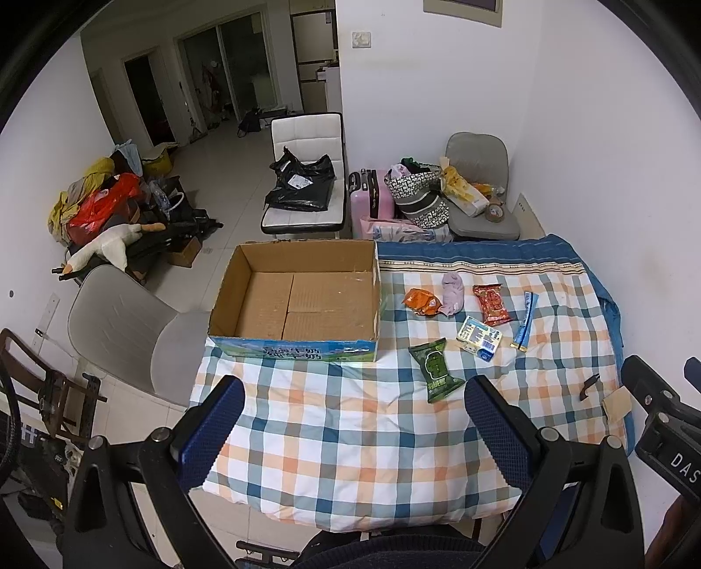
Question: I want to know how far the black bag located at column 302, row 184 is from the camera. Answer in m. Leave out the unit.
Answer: 1.286

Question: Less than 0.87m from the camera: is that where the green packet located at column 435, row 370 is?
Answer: Yes.

